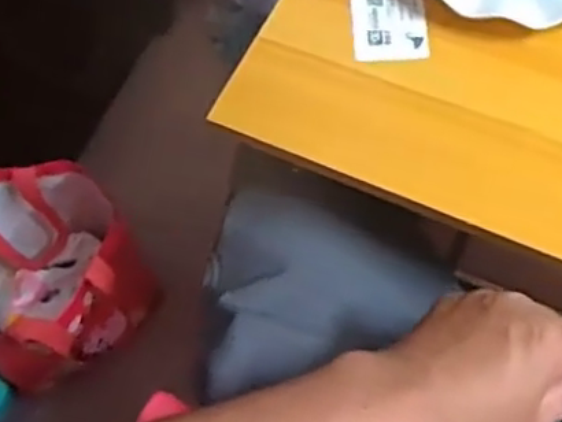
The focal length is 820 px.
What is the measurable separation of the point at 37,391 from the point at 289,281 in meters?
0.490

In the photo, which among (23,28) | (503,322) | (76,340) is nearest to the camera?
(503,322)

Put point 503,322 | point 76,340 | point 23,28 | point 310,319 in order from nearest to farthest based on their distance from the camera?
point 503,322 → point 310,319 → point 76,340 → point 23,28

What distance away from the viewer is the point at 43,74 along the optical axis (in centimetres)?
97.8

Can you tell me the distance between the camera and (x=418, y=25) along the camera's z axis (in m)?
0.560

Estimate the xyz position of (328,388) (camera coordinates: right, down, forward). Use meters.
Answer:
(0.024, 0.091, 0.422)

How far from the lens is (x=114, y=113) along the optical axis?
113.0cm

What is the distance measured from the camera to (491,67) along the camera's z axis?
55.8 centimetres

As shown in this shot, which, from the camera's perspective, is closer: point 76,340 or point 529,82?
point 529,82

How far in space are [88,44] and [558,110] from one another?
0.660 m

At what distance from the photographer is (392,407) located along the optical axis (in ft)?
1.352

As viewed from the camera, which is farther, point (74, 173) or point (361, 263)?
point (74, 173)

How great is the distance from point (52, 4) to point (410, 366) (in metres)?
0.699

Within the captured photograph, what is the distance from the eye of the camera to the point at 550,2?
0.542 metres

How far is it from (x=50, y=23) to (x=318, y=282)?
56.5 cm

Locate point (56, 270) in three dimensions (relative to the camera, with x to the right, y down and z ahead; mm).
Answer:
(-257, 68, 936)

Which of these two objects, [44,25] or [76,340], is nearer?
[76,340]

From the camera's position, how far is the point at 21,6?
896 mm

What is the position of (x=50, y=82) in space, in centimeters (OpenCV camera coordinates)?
(-28.3, -15.7, 99.7)

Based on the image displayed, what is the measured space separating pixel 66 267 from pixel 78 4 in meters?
0.321

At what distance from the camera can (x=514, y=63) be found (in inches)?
21.84

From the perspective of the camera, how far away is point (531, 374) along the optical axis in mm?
410

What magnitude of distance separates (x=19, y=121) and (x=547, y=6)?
0.653 metres
